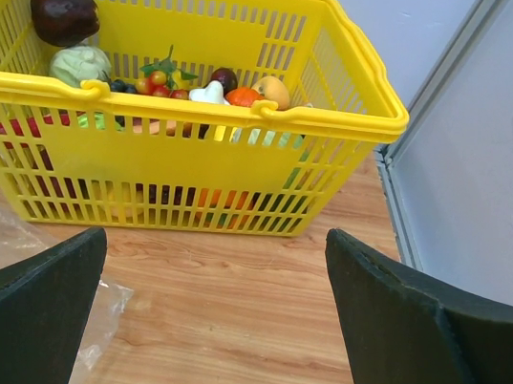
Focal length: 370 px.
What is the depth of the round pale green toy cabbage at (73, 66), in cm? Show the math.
Actual size ≈ 8.2 cm
Opposite edges: (50, 66), (111, 66)
Apparent size = 111 − 50 = 61 px
Depth = focal length × actual size / apparent size = 370 × 8.2 / 61 = 49.7 cm
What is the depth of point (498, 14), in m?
0.54
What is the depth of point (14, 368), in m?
0.09
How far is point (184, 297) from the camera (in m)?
0.45
